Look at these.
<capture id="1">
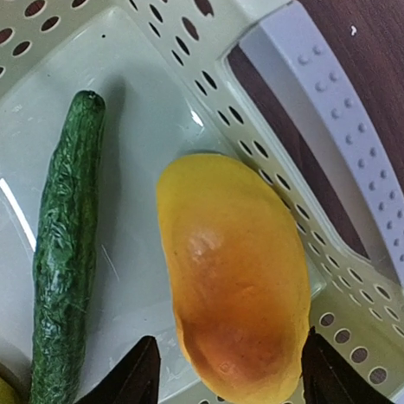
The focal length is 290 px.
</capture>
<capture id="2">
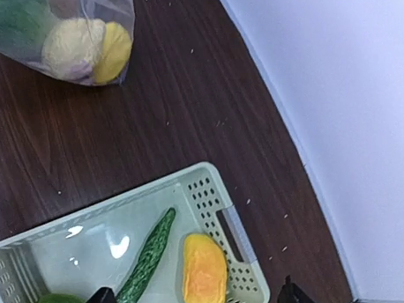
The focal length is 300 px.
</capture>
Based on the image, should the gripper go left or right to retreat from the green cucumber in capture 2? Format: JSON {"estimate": "right"}
